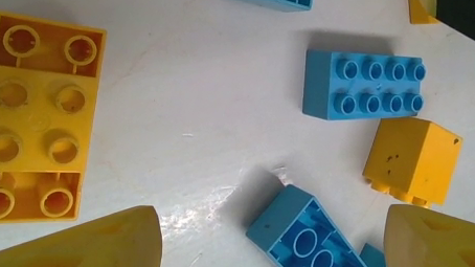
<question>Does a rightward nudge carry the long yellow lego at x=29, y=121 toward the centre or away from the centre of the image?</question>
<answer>toward the centre</answer>
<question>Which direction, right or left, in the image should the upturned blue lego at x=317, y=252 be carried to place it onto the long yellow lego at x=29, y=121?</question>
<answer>left</answer>
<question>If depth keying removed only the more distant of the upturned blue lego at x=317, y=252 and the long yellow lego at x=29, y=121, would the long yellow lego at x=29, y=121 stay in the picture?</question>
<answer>yes</answer>
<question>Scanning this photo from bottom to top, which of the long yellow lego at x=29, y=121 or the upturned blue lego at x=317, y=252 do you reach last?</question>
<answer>the long yellow lego</answer>
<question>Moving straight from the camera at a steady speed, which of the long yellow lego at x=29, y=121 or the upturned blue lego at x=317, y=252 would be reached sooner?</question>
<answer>the long yellow lego</answer>
